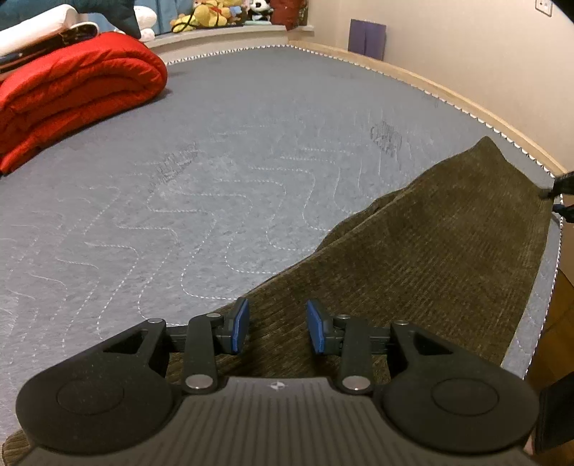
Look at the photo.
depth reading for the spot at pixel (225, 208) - 33.3 cm.
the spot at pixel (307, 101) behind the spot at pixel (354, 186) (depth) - 23.4 cm.
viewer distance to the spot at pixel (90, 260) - 27.1 cm.
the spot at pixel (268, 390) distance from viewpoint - 6.0 cm.
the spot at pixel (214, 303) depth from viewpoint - 24.5 cm.
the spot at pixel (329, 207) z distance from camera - 33.8 cm.
